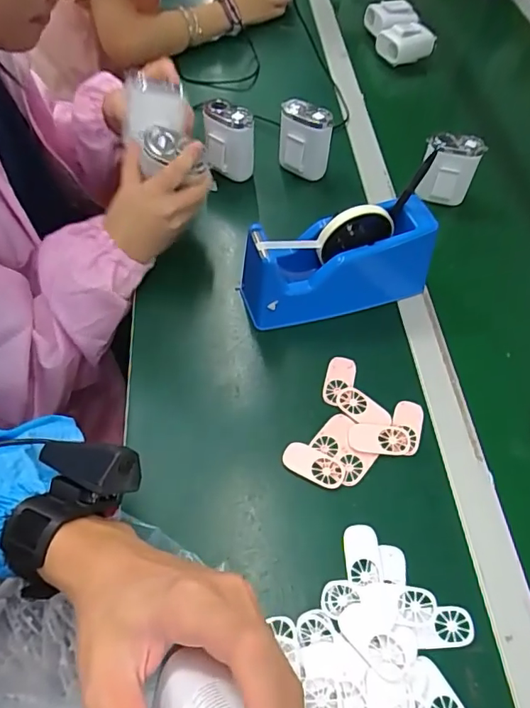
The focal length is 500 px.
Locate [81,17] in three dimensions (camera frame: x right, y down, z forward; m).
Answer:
(-0.307, -0.567, 0.895)

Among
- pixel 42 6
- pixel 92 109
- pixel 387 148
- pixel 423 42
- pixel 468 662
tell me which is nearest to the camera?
pixel 468 662

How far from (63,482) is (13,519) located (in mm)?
34

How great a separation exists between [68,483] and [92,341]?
26.1cm

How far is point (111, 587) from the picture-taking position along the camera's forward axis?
0.849 ft

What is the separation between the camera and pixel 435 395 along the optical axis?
501 millimetres

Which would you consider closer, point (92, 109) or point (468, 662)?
point (468, 662)

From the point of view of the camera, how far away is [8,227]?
1.872ft

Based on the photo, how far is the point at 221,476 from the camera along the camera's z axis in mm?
453

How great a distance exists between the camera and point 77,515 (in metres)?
0.31

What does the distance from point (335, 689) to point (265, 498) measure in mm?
156

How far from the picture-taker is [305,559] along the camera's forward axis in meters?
0.41

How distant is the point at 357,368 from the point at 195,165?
0.886 ft

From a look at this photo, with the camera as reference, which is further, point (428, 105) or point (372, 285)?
point (428, 105)

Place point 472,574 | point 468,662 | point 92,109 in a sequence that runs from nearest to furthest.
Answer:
point 468,662
point 472,574
point 92,109

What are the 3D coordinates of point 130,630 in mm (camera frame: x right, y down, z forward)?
(-64, 131, 236)

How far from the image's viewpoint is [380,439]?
0.47 meters

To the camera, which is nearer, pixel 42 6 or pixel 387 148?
pixel 42 6

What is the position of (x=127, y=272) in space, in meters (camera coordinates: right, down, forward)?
(-0.146, -0.086, 0.550)

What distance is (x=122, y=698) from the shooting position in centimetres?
21.9

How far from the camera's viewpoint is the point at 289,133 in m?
0.66

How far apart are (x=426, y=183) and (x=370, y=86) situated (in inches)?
13.63

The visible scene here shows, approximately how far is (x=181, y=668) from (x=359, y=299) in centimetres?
40.7
